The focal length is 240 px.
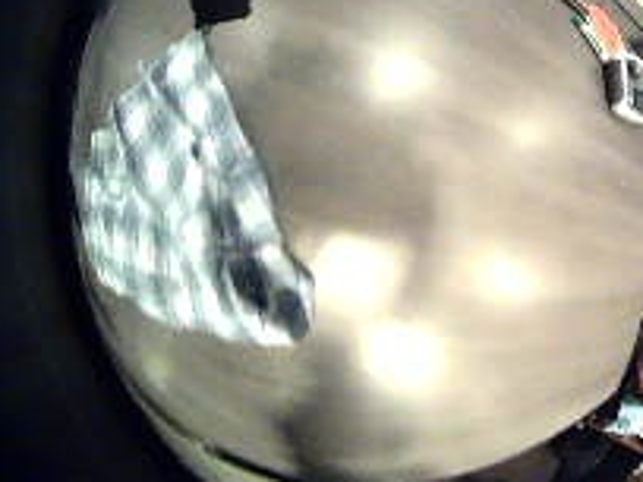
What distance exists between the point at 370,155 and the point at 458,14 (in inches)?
9.46

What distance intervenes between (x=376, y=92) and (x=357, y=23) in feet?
0.322

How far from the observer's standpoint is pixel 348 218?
262 mm

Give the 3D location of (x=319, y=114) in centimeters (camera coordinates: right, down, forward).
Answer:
(-1.2, -12.6, 25.1)

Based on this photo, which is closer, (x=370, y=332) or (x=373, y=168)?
(x=373, y=168)

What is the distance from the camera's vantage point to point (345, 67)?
238 mm

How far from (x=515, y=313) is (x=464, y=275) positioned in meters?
0.101

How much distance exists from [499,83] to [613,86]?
0.921ft

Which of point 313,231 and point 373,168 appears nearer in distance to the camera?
point 373,168

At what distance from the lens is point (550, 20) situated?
0.497ft

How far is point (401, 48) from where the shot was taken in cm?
22.2

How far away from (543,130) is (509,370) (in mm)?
367

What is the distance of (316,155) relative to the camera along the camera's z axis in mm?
257

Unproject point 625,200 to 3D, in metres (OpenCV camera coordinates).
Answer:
(0.516, -0.030, 0.177)

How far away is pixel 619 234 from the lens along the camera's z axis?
0.193m

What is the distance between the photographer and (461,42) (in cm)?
20.3

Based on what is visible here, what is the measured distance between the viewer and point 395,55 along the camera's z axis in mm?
225

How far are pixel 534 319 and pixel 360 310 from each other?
9.35 inches

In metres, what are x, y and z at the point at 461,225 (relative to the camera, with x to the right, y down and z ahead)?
(0.151, -0.012, 0.242)

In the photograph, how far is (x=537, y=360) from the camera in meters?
0.260

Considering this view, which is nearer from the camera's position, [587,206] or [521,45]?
[521,45]
